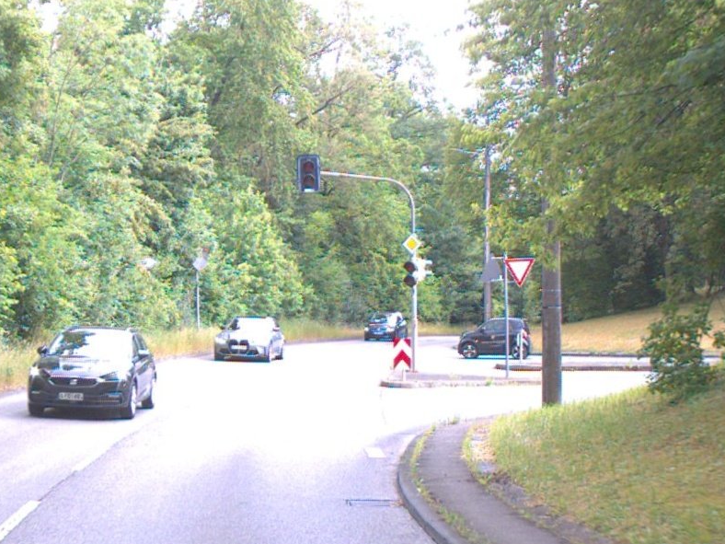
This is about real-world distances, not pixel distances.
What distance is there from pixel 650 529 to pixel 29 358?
2318cm

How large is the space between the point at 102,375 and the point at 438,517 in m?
13.1

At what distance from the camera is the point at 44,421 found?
76.2ft

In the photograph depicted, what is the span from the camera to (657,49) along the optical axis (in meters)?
17.8

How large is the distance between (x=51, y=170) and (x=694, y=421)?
30999 millimetres

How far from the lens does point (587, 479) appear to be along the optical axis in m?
13.0

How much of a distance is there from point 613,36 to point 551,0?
1.34 m

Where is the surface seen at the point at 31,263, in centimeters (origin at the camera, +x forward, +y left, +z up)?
(3285, 742, 19)

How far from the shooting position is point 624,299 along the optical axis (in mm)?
80645

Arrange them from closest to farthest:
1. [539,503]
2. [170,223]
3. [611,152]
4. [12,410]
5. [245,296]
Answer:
[539,503] → [611,152] → [12,410] → [170,223] → [245,296]

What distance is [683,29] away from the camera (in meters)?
19.2

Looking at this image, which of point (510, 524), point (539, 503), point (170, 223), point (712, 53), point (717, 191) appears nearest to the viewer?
point (510, 524)

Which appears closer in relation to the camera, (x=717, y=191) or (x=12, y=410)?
(x=717, y=191)

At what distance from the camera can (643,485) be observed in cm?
1225

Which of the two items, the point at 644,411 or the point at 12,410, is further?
the point at 12,410

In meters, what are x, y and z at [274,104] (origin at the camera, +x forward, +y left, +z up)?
(74.34, 4.40, 7.96)

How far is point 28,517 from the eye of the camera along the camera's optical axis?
11.9 metres

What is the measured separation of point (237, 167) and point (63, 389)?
5578 centimetres

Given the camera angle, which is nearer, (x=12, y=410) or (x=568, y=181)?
(x=568, y=181)

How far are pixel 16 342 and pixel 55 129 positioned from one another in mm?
11032

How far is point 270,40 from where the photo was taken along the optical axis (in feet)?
243

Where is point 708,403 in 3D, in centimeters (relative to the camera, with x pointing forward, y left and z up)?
(1476, -330, -121)

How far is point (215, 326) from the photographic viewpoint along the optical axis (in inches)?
2331
